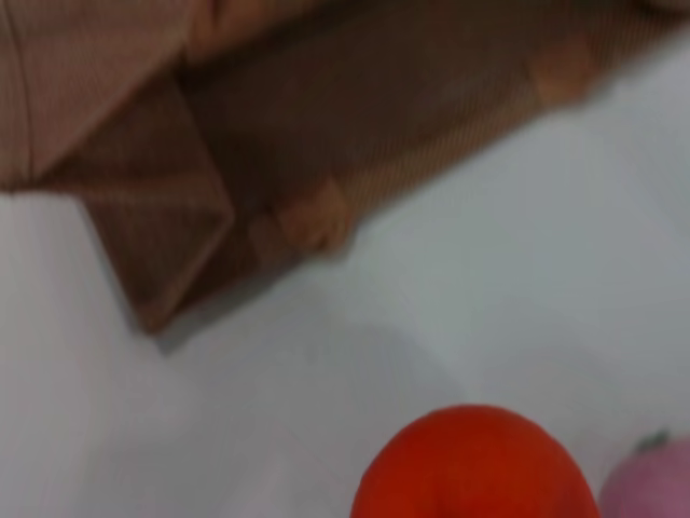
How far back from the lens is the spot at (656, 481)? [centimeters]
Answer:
28.0 centimetres
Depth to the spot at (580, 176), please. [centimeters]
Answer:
36.1 centimetres
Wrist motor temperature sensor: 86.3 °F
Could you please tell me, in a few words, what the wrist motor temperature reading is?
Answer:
86.3 °F
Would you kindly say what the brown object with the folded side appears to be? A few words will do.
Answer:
A brown fabric bag
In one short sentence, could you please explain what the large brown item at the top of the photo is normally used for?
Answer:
It is normally used for holding and carrying things.
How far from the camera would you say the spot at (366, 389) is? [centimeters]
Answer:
32.0 centimetres
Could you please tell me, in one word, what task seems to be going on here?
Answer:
Packing
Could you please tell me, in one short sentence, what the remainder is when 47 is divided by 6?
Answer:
The remainder is 5.
